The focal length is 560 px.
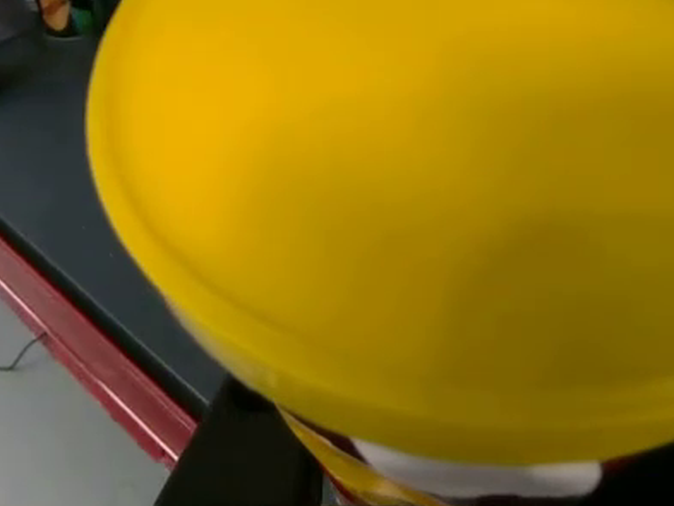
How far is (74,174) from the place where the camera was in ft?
1.40

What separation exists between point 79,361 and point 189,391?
8.6 centimetres

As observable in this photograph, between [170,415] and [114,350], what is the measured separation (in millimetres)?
54

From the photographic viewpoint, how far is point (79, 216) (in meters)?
0.40

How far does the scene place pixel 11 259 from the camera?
1.259 ft

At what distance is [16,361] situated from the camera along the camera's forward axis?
133.2cm

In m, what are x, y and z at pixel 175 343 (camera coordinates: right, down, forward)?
(-0.092, 0.052, 0.329)

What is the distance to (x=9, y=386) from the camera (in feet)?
4.29

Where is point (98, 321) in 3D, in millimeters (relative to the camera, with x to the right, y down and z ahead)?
(-141, 41, 345)

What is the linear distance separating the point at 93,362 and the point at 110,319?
2.7cm

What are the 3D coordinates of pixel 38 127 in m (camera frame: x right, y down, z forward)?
(-0.233, -0.098, 0.462)

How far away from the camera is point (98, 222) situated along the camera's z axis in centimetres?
39.5

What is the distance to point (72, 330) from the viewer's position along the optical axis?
35.1cm

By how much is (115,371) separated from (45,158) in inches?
7.79

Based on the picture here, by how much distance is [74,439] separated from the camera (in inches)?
47.80

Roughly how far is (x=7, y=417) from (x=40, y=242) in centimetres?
108.6

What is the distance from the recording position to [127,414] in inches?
13.14
